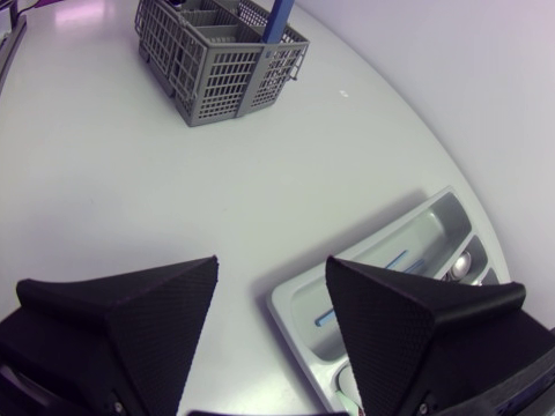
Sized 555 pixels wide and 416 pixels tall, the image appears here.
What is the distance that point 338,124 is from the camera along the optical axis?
1.461 ft

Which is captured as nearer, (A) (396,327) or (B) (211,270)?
(A) (396,327)

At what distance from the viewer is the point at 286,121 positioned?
0.40m

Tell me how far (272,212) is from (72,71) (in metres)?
0.42

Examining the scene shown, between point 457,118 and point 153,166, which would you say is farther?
point 457,118

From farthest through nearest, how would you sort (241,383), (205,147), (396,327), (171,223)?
(205,147) > (171,223) > (241,383) > (396,327)

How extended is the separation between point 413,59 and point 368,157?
1.391 ft

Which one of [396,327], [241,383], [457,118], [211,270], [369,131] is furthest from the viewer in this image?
[457,118]

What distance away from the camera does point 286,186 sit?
34.1cm

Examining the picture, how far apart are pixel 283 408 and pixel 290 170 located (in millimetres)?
292

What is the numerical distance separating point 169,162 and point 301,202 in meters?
0.17

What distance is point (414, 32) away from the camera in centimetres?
54.7

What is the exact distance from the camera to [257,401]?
20.5 centimetres

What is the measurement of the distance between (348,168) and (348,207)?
2.90 inches

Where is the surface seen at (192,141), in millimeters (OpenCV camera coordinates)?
(-111, -86, 323)

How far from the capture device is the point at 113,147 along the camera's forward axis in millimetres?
279

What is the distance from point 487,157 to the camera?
519 mm

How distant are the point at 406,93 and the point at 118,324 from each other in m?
0.79

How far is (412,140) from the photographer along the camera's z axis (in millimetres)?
528

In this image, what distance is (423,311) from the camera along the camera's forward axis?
0.05 meters

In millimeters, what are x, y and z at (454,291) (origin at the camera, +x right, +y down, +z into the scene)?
(43, 21, 51)

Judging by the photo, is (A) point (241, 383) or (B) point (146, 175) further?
(B) point (146, 175)

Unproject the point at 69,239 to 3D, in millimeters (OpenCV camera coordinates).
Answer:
(-219, 37, 214)
